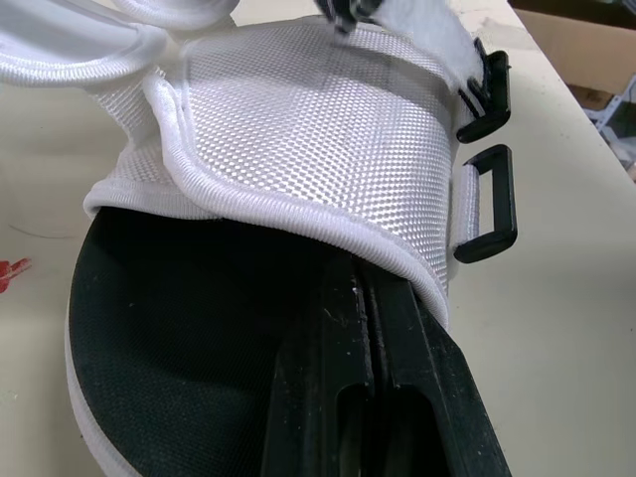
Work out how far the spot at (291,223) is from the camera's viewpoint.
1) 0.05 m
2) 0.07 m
2
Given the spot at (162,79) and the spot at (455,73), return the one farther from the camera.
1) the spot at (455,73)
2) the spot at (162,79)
1
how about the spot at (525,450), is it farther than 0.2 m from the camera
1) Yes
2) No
2
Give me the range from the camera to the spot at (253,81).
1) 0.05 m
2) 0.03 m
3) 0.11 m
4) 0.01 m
3
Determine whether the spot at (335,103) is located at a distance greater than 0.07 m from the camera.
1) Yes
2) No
1
